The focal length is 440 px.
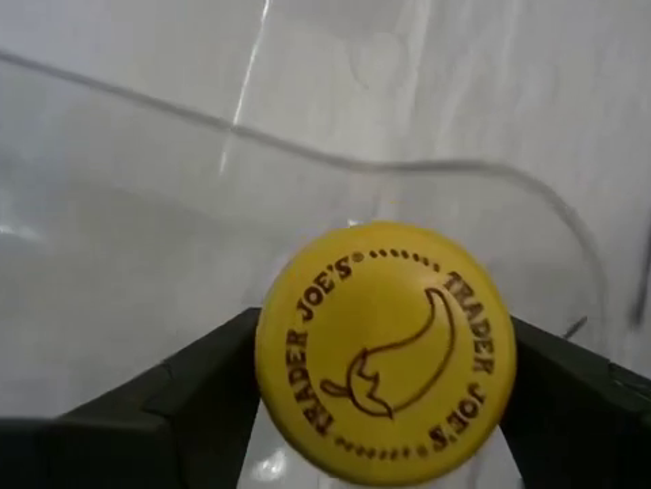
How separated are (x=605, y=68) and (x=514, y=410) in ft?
0.743

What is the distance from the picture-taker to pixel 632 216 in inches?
8.76

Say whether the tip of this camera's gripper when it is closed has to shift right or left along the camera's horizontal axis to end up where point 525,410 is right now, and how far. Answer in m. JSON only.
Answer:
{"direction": "right", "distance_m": 0.026}

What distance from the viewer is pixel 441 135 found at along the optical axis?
21.7cm

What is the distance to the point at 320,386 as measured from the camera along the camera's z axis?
0.250 ft

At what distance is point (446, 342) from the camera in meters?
0.077

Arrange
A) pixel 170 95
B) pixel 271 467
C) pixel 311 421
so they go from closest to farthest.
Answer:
pixel 311 421, pixel 271 467, pixel 170 95

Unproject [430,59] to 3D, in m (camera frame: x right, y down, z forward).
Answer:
(0.053, -0.094, 0.223)

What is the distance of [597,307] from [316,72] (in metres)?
0.179

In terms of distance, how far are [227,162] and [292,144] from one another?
0.103ft

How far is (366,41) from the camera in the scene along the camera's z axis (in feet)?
0.722

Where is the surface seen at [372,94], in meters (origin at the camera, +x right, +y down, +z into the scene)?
(0.023, -0.074, 0.216)

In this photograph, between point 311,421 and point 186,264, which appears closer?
point 311,421

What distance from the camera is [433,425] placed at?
74mm

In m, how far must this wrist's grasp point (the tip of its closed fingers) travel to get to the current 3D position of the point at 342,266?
0.033

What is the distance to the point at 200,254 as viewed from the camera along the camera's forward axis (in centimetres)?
19.4

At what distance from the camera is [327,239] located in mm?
85

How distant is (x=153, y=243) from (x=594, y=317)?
0.211m

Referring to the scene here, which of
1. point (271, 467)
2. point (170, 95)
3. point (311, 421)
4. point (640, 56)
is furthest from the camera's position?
point (640, 56)

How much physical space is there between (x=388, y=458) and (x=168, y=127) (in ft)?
0.583

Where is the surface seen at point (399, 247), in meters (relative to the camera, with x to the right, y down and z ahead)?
(0.014, 0.001, 0.082)

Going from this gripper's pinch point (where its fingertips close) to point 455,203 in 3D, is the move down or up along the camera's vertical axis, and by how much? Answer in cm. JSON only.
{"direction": "up", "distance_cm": 4.0}

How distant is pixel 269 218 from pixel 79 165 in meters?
0.087

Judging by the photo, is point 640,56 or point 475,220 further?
point 640,56

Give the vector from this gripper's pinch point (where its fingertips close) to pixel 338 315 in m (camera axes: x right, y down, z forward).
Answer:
(-0.009, -0.007, -0.030)

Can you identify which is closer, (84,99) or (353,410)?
(353,410)

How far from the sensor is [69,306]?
185mm
